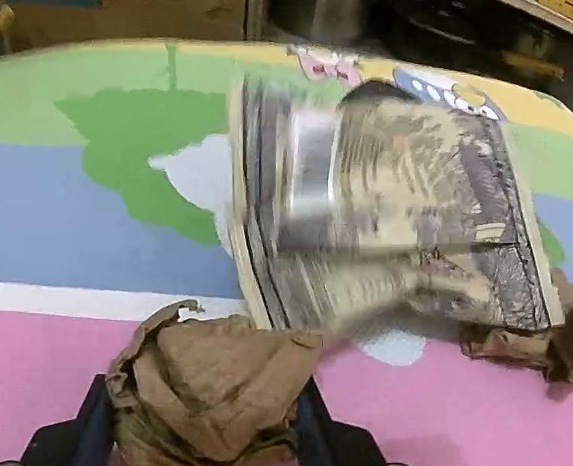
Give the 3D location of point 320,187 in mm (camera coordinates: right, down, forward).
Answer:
(12, -16, 166)

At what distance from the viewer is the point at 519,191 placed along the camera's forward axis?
181mm

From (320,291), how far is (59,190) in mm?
133

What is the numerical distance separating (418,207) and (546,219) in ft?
0.48

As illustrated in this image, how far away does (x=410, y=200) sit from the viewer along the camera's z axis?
0.17 meters

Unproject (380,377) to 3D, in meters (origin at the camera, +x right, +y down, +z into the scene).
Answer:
(0.035, 0.050, 0.161)

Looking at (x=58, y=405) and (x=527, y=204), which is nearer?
(x=58, y=405)

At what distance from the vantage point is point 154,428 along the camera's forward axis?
0.10 m

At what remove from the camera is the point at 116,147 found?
0.758 feet

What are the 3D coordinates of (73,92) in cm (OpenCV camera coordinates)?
(-12.7, -8.9, 26.1)

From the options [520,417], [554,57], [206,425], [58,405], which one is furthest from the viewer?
[554,57]

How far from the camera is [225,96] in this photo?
0.28m

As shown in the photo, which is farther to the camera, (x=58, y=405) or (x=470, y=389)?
(x=470, y=389)

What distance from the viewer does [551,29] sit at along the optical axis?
774 millimetres

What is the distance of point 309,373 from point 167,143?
0.17 m

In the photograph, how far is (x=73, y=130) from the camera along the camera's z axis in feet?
0.77

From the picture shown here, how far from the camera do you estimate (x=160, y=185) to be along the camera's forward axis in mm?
215

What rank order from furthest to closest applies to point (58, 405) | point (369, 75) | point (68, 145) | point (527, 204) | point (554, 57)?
point (554, 57), point (369, 75), point (68, 145), point (527, 204), point (58, 405)

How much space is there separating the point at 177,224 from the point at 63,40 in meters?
0.55

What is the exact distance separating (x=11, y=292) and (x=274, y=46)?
25.3cm

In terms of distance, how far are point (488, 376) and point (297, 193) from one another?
0.10m

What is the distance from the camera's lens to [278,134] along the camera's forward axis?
0.17m

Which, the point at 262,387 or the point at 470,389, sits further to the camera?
the point at 470,389
